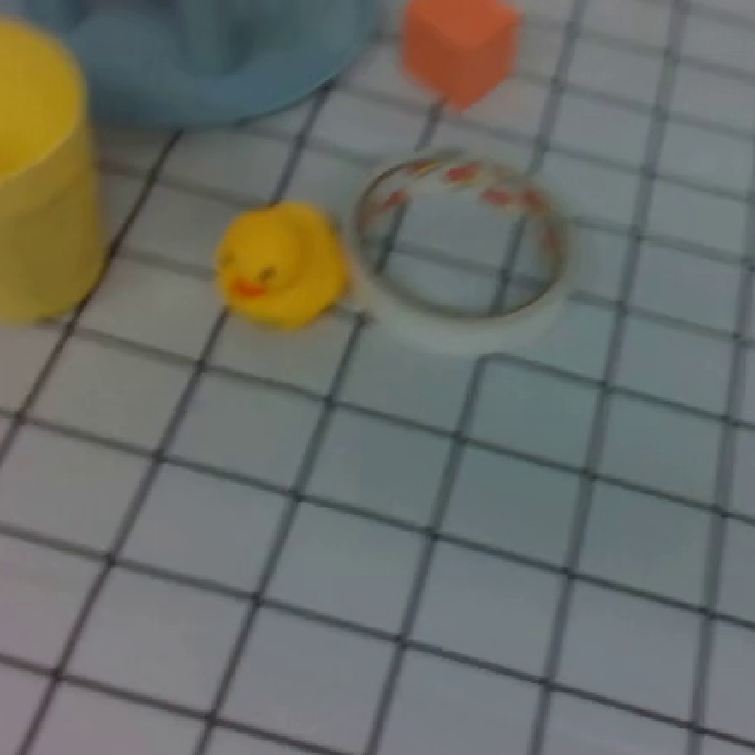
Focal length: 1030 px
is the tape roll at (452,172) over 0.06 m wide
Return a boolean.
True

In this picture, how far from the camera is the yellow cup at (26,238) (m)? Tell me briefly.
Measured from the camera, the yellow cup at (26,238) is 0.344 m away.

